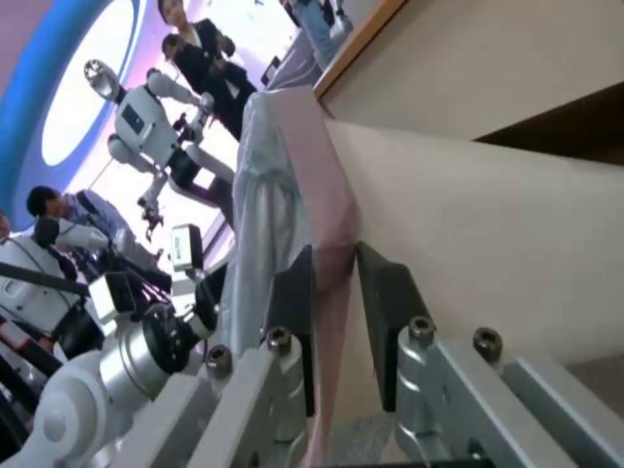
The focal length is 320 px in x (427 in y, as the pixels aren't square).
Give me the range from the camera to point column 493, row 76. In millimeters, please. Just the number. 336
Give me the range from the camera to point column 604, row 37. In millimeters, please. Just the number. 260
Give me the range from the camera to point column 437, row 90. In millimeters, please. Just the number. 389
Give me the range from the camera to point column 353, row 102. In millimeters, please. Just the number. 493
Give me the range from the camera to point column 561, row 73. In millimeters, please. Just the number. 296
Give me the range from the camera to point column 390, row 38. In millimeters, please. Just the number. 377
